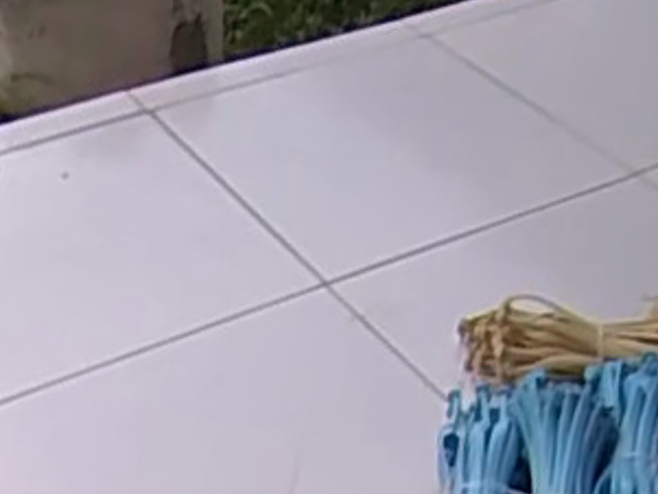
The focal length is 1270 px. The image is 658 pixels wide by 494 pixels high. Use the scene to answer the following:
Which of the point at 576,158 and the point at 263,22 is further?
the point at 263,22

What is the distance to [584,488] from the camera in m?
0.902

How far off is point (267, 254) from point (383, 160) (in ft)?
0.998

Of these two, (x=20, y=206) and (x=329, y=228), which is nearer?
(x=20, y=206)

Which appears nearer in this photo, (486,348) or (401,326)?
(486,348)

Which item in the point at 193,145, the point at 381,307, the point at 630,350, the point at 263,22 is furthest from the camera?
the point at 263,22

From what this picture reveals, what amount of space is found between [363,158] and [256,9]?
63.2cm

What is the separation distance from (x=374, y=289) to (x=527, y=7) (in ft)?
1.772

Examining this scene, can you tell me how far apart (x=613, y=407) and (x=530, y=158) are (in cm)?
69.0

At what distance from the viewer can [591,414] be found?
0.944 metres

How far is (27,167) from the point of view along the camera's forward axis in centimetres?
131.7

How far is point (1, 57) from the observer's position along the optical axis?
1.682 meters

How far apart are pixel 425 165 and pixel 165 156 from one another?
35.6cm

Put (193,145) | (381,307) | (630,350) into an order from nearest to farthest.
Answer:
(630,350) < (381,307) < (193,145)

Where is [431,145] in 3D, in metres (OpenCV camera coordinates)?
(0.123, -0.122, 1.543)

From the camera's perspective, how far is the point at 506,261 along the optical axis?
4.168ft

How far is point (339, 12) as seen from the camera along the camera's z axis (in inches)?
82.07

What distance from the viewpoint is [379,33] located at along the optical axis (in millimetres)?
1486

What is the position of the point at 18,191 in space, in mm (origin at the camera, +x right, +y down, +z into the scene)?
(-316, -57, 1285)

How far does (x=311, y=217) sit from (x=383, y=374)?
1.578 ft

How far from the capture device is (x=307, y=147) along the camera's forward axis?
4.857ft

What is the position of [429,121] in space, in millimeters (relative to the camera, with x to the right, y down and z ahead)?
(119, -149, 1530)

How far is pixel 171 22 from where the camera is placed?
5.560 ft
